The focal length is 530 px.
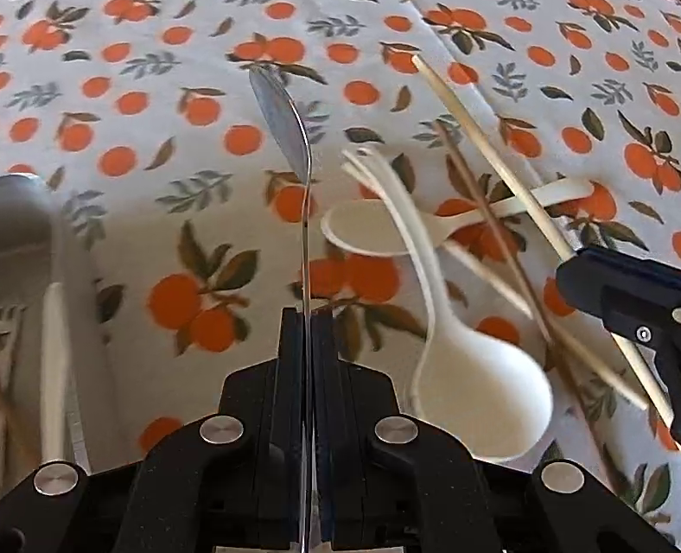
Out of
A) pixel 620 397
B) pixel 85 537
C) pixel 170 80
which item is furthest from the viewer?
pixel 170 80

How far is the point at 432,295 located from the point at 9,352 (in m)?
0.191

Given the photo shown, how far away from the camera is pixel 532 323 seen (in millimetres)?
237

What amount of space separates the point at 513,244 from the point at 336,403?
189 millimetres

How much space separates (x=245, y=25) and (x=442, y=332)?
0.239 m

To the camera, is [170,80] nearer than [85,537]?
No

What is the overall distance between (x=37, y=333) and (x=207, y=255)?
0.090m

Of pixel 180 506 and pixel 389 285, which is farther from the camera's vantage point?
pixel 389 285

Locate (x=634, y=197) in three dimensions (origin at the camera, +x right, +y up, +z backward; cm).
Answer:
(17.3, 4.0, -27.5)

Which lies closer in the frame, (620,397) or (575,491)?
(575,491)

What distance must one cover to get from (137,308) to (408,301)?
4.80 inches

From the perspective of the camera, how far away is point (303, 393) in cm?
9.7

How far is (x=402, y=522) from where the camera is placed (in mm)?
72

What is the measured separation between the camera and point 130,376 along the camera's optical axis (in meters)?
0.214

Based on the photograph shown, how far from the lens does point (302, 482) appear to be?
7.8cm

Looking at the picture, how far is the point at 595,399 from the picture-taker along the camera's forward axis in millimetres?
220

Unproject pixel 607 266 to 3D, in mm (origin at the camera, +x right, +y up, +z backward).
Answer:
(88, 1, -159)

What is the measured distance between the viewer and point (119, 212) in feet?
0.820

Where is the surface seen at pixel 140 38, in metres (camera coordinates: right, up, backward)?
(-0.135, 0.157, -0.312)

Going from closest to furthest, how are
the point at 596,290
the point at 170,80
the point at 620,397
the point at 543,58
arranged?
1. the point at 596,290
2. the point at 620,397
3. the point at 170,80
4. the point at 543,58

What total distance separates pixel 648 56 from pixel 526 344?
27.6 centimetres

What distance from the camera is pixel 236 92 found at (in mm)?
292

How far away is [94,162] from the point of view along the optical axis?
10.39 inches
